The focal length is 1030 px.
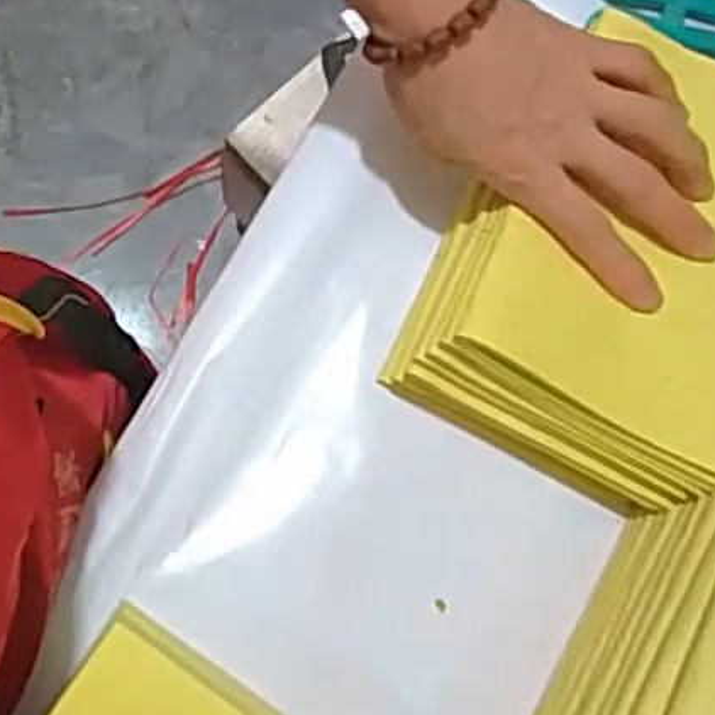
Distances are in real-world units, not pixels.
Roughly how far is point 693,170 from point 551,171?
59 millimetres

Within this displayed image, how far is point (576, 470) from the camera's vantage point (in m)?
0.457

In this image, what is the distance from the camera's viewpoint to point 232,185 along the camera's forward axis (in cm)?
70.4

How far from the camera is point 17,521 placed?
31.7 centimetres

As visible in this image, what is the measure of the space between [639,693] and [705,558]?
2.15 inches

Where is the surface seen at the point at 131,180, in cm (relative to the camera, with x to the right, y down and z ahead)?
(-30.8, -24.2, 136.5)

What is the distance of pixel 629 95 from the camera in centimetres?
41.5

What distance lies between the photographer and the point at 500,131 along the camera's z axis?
0.395m

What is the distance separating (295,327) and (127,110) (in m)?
1.003

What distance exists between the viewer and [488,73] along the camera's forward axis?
1.274 ft

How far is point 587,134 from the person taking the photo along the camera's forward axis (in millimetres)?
413

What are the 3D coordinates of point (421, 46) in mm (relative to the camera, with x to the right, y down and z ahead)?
(23, -114, 375)

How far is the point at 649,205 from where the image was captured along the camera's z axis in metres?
0.424

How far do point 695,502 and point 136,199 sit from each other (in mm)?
1064

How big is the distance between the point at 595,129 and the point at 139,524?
0.244 meters

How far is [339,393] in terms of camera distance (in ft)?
1.532

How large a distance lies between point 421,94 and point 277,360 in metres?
0.136

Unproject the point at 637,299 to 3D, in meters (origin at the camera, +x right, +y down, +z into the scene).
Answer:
(0.107, -0.024, 0.424)
